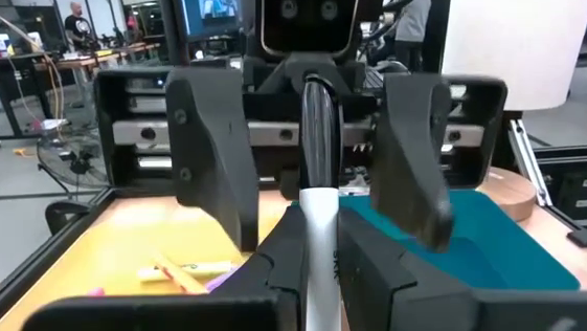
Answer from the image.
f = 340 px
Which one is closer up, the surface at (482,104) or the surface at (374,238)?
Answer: The surface at (374,238)
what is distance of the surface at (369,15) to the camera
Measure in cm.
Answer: 16.3 centimetres
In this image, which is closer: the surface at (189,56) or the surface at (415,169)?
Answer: The surface at (415,169)
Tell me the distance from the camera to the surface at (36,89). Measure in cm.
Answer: 377.4 centimetres
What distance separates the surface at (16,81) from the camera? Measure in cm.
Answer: 365.9 centimetres
